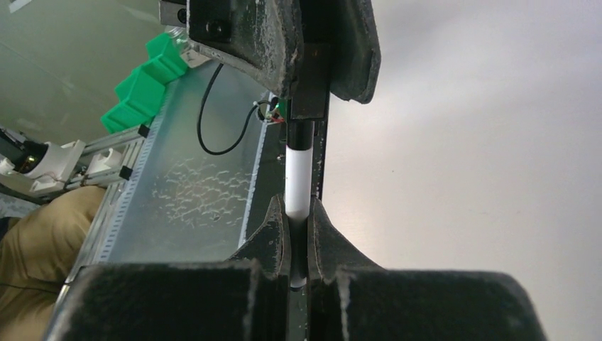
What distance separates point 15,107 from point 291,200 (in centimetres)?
214.6

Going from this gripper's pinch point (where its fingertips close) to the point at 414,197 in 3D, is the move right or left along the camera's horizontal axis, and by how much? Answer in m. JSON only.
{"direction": "right", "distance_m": 0.138}

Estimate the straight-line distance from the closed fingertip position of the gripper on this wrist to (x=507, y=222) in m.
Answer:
0.27

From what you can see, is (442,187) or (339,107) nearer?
(442,187)

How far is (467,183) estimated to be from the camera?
1.159 feet

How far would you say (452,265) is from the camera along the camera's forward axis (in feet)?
1.05

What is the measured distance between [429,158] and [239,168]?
31.9 centimetres

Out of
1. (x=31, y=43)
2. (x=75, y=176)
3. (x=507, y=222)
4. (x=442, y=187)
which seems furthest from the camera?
(x=31, y=43)

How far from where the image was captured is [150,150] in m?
0.73

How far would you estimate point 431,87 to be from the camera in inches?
17.38

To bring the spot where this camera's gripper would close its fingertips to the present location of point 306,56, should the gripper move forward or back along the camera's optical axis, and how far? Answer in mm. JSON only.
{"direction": "back", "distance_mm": 63}

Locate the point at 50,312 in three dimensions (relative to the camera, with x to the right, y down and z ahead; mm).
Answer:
(-614, 343, 734)

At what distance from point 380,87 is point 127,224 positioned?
1.866 ft

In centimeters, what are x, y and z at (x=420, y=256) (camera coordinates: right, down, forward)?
(13.1, 9.6, 34.0)

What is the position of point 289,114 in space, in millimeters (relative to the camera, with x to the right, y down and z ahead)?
(-4, -17, 92)

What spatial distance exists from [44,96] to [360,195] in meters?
1.89

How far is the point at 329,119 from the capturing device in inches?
19.99

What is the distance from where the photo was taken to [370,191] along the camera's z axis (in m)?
0.41

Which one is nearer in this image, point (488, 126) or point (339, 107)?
point (488, 126)

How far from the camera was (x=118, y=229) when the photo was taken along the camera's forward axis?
2.102 ft

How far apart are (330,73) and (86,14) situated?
169.5 centimetres

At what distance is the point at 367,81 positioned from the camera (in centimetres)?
7.9

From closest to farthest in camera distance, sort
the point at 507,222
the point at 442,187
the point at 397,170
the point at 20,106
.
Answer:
the point at 507,222
the point at 442,187
the point at 397,170
the point at 20,106

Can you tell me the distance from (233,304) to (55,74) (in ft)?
6.46

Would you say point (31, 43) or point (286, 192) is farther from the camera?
point (31, 43)

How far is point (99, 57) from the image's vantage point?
58.35 inches

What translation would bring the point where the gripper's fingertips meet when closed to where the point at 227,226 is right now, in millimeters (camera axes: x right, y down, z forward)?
(-122, 73, 347)
